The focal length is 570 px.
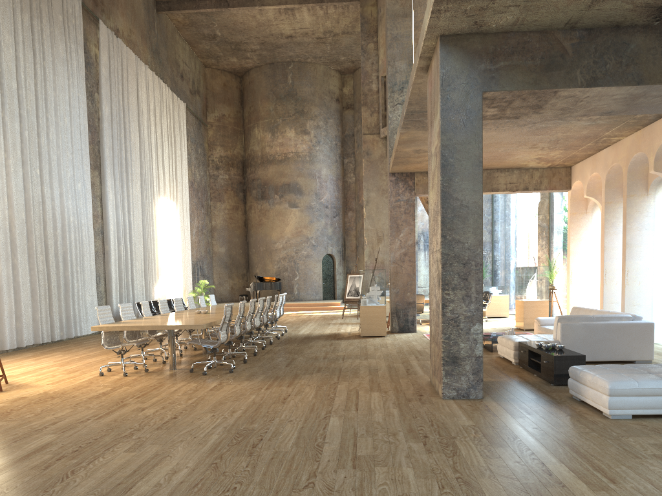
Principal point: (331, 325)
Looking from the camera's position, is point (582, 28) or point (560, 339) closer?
point (582, 28)

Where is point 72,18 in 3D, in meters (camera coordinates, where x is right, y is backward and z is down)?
(-6.47, -14.20, -7.67)

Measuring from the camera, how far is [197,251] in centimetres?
2520

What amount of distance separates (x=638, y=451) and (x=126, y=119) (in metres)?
17.2

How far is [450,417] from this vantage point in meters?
5.41

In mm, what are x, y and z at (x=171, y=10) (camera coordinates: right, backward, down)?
(-5773, -20583, -11414)

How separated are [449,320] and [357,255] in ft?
75.7

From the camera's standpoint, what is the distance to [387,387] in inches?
275

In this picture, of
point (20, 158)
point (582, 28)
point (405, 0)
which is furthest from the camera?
point (405, 0)

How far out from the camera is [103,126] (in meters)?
15.9

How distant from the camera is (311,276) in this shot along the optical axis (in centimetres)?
2746

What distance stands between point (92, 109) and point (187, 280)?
8561 millimetres

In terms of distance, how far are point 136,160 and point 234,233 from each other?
33.8 ft

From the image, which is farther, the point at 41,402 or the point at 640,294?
the point at 640,294

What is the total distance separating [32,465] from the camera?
14.0 feet

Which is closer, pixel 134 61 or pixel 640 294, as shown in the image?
pixel 640 294

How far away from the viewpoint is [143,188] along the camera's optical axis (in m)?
18.5

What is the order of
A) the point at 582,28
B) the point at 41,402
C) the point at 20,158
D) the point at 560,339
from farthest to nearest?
the point at 20,158 > the point at 560,339 > the point at 41,402 > the point at 582,28

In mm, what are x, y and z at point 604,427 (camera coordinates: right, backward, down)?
(2382, -4943, 892)

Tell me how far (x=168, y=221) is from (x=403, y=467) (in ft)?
61.0

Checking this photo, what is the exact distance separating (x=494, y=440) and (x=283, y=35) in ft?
76.7

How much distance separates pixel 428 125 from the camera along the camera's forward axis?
6949 millimetres

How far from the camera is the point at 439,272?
626 centimetres
